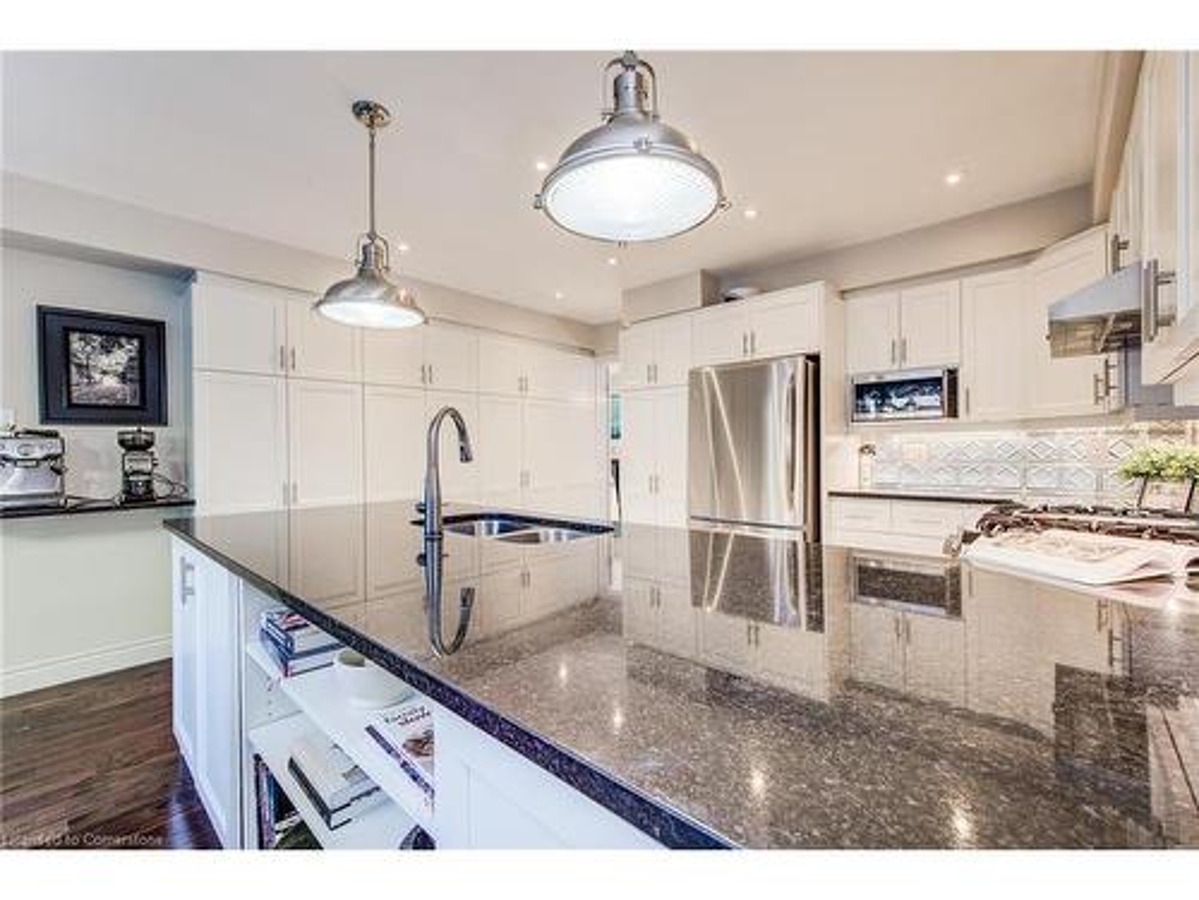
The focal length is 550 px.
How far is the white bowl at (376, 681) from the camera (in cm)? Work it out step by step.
Edges: (335, 654), (408, 700)
True size: about 17.3 cm
Size in pixels = sqrt((408 - 335)^2 + (700 - 654)^2) = 86 px
Depth = focal length * true size / size in pixels = 550 * 17.3 / 86 = 110.6 cm
